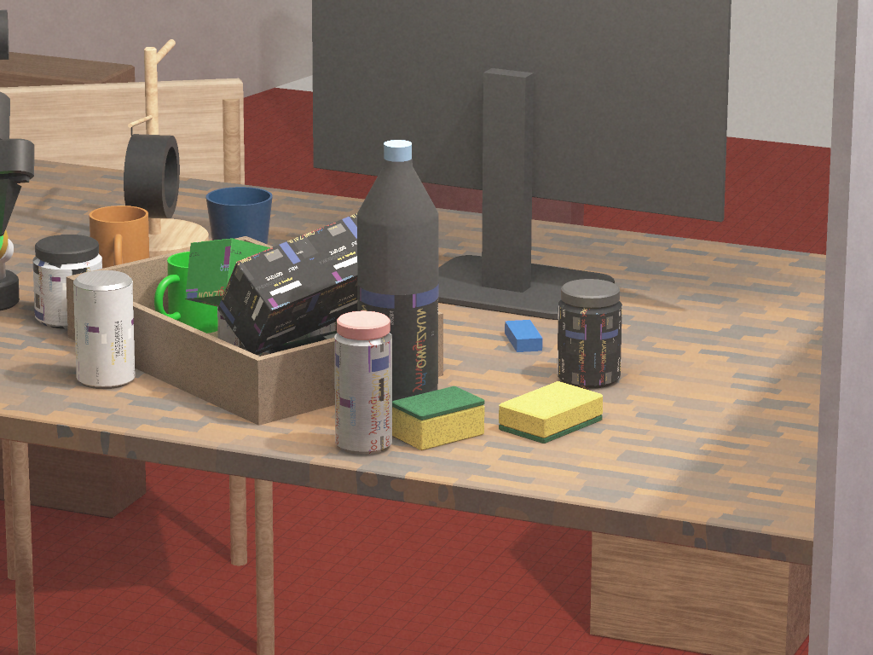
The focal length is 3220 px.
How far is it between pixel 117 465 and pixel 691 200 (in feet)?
6.876

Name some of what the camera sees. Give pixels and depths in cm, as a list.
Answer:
- monitor (529, 115): 386.4 cm

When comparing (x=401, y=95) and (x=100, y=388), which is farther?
(x=401, y=95)

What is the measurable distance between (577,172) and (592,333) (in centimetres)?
33.6

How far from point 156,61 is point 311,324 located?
612 millimetres

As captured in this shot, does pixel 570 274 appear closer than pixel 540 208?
Yes

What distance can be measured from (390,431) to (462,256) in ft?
2.180

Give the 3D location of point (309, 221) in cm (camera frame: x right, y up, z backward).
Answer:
(-16.8, 14.0, -424.0)

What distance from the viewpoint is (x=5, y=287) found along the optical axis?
12.709 feet

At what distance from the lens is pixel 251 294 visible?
11.564 feet

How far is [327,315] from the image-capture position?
3605 mm

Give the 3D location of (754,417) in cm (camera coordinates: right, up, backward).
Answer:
(35.0, -9.9, -354.1)

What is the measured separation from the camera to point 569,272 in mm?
4002

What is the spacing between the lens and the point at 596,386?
3625 mm

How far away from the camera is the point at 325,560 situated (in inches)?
217.58

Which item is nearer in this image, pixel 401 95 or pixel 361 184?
pixel 401 95

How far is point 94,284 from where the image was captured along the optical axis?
358.6 centimetres

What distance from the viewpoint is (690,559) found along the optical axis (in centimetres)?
512.0
